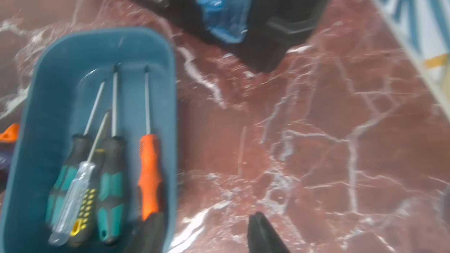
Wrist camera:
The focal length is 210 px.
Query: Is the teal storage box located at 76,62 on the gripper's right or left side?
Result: Left
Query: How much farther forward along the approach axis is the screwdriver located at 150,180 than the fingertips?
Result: Around 114 millimeters
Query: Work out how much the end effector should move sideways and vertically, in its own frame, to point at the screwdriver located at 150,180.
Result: 63 millimeters to the left, 92 millimeters down
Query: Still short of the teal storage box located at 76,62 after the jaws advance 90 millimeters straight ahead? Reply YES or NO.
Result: YES
